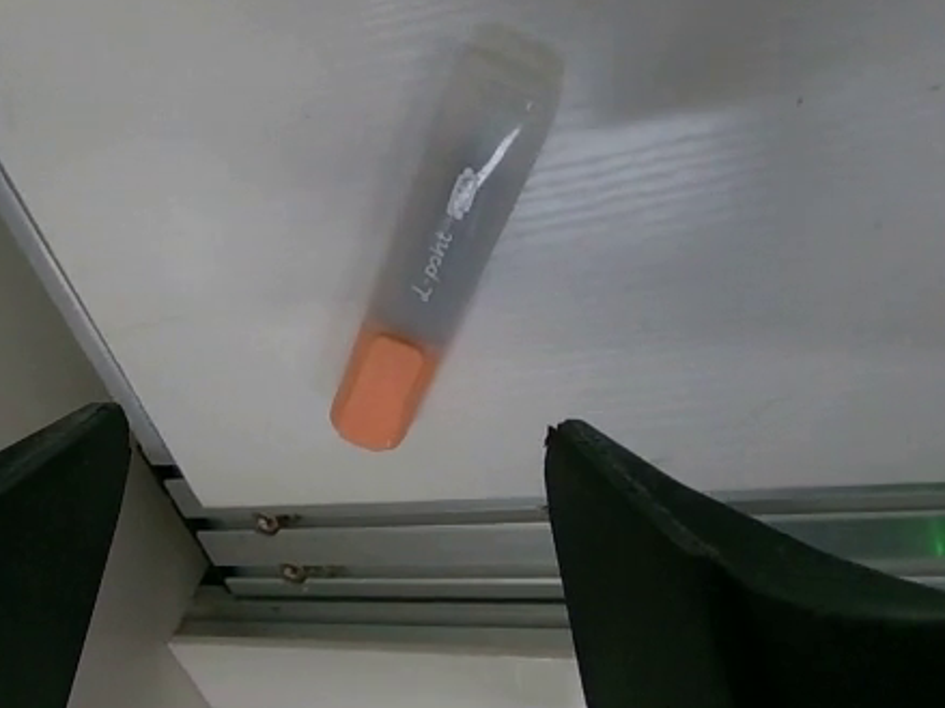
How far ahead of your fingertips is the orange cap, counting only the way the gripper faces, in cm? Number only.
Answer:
5.3
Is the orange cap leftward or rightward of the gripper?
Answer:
right
